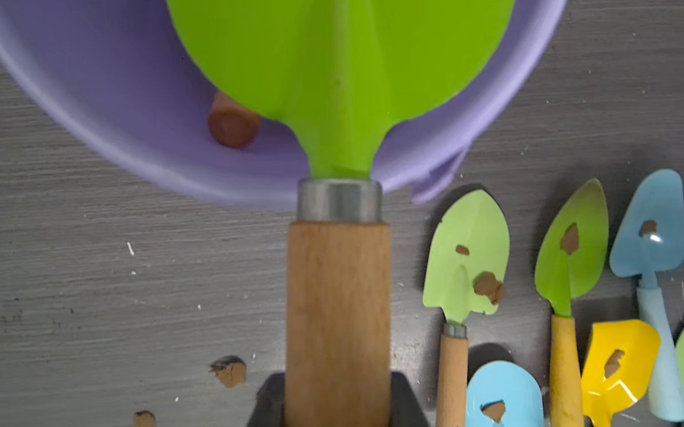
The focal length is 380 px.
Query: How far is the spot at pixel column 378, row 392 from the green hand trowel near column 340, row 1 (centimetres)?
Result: about 7.4 cm
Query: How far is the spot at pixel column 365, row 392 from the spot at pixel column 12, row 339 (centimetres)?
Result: about 33.0 cm
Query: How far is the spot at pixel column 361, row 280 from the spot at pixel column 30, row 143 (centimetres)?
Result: about 30.3 cm
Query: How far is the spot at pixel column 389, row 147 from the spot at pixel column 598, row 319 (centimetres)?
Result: about 32.0 cm
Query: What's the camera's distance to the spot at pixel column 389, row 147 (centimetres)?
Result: about 13.5 cm
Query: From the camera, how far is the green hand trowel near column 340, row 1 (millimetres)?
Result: about 78 mm
